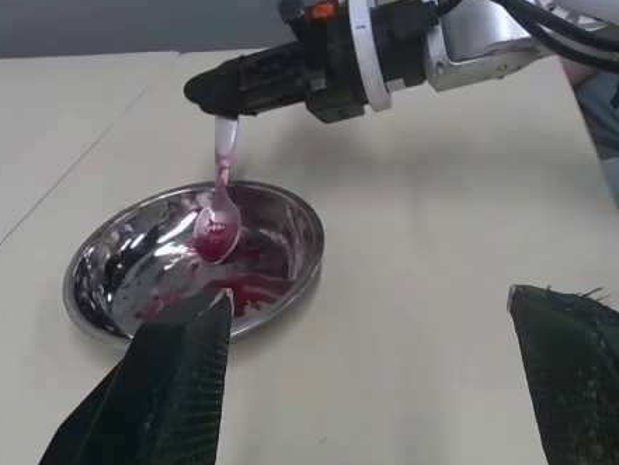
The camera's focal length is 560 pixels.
What depth would a depth sensor at the camera report for the spoon at column 221, row 205, in millimeters? Number only. 330
What depth would a depth sensor at the camera report for the point at column 594, row 274, in millimeters? Number only. 278
What depth would a depth sensor at the camera report for the point at column 431, row 201, in millimeters? Number only. 341
What depth would a depth sensor at the camera report for the point at column 305, row 460, in millimeters? Number only. 216
What depth would a depth sensor at the camera report for the point at column 251, row 462, in millimeters? Number only. 218
What depth would a depth sensor at the camera report for the point at column 303, row 347, in millimeters? Number only. 263
Would you say the point at column 364, row 158 sits under 800 mm away from the camera? True or false? True.
